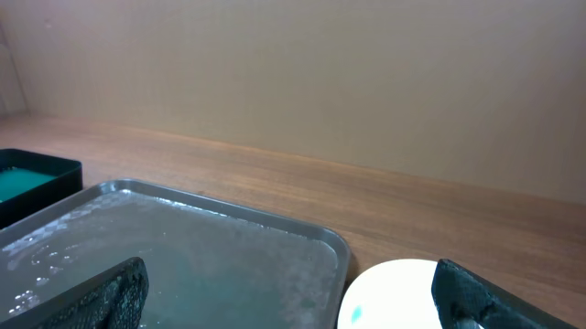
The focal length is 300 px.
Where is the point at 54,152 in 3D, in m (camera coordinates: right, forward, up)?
(-0.483, 0.602, 0.023)

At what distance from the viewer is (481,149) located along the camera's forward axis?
539 millimetres

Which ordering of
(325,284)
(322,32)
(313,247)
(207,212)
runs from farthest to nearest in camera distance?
(322,32) > (207,212) > (313,247) > (325,284)

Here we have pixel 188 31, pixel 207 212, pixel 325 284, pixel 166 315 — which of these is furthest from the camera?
pixel 188 31

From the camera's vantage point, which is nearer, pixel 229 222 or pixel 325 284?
pixel 325 284

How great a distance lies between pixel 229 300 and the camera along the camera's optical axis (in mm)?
302

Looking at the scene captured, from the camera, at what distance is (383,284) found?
311 mm

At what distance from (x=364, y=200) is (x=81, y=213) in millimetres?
430

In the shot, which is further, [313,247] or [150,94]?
[150,94]

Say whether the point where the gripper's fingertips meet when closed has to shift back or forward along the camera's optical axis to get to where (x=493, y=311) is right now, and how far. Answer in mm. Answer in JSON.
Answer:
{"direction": "back", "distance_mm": 27}

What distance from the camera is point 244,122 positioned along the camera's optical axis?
661 millimetres

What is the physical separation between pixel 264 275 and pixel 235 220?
0.109 m

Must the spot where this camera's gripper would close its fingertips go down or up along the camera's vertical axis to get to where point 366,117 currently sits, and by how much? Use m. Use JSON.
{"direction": "up", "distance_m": 0.124}

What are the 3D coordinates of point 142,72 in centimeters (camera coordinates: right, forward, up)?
(-34.5, 68.9, 21.2)

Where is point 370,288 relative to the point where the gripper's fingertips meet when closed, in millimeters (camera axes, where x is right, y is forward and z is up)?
(82, 208, -93)

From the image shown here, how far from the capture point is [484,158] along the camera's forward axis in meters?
0.543

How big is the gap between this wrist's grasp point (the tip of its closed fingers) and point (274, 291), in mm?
244

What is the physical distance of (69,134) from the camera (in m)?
0.695

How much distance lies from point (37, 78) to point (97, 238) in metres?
0.687

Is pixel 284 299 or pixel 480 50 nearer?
pixel 284 299

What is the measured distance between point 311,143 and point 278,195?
0.576 ft

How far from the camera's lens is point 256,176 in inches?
21.82

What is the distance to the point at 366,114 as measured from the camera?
1.886 ft

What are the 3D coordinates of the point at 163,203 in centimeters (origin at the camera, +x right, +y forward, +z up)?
(-19.4, 45.4, -6.1)

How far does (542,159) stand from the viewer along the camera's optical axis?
1.692 feet

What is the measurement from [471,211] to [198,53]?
0.601 meters

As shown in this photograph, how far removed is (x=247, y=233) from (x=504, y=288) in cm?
31.4
